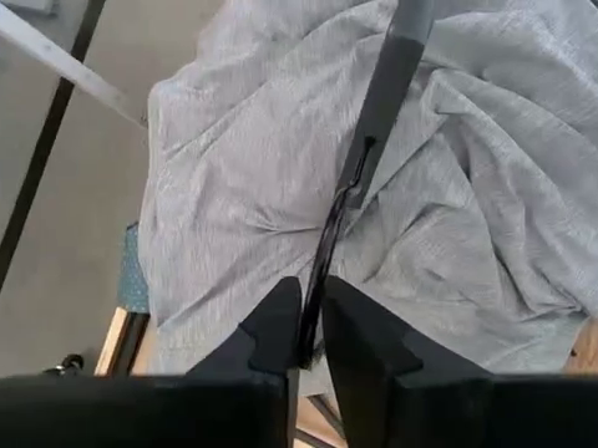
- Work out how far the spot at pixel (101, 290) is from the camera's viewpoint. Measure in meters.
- The camera is 1.281 meters from the spot at pixel (101, 290).
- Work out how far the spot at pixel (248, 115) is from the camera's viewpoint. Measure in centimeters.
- The spot at pixel (248, 115) sits about 38.8 centimeters away.
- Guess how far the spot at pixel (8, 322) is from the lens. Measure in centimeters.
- Estimated at 130.6 centimeters.
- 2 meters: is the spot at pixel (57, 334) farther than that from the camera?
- No
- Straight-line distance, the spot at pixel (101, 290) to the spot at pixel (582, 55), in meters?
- Approximately 1.342 meters.
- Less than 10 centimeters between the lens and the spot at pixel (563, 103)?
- No
